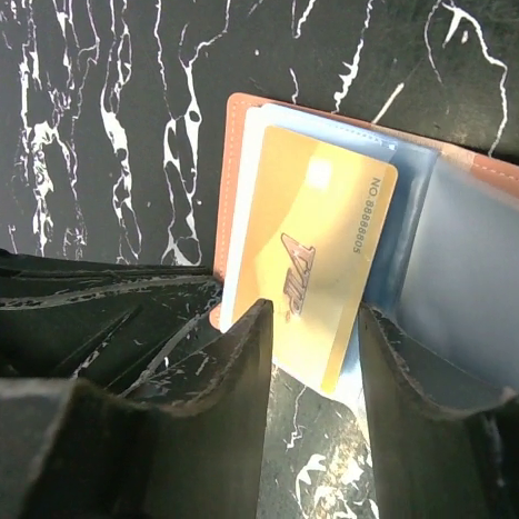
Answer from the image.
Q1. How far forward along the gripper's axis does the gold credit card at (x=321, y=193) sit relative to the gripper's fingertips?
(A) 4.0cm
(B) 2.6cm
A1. B

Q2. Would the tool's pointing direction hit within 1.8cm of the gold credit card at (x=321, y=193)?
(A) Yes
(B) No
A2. B

